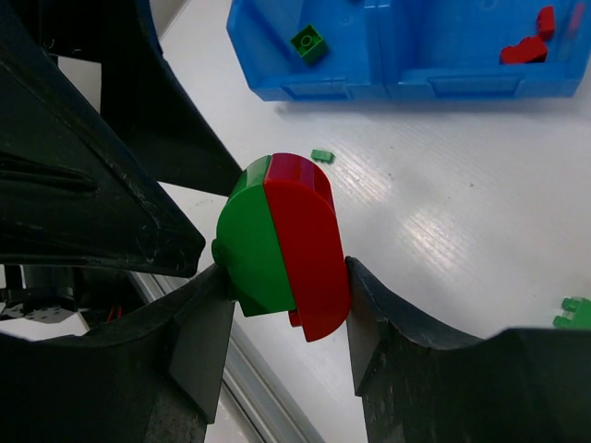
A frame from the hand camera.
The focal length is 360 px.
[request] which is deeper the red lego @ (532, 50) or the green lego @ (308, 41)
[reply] The green lego.
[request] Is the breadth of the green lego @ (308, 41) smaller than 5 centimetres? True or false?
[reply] True.
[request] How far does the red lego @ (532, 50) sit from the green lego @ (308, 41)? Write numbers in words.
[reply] Twenty-three centimetres.
